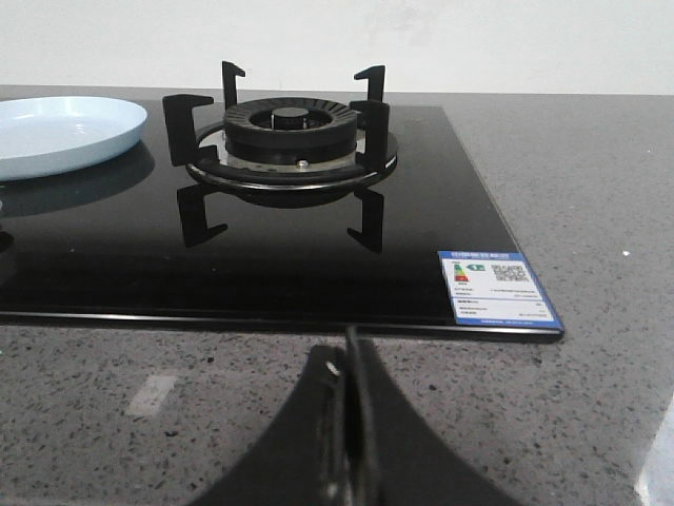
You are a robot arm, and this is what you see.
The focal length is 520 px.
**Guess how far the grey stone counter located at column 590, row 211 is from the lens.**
about 36.1 cm

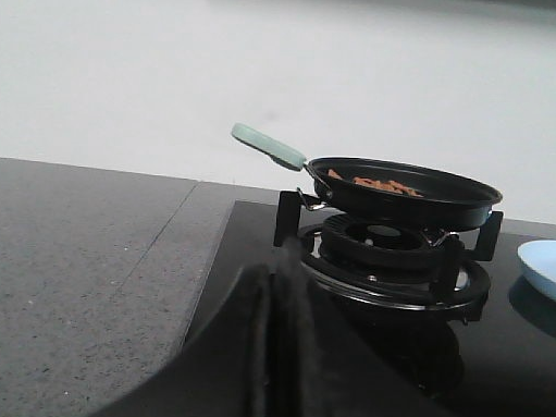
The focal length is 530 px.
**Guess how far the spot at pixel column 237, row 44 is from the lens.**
about 70.4 cm

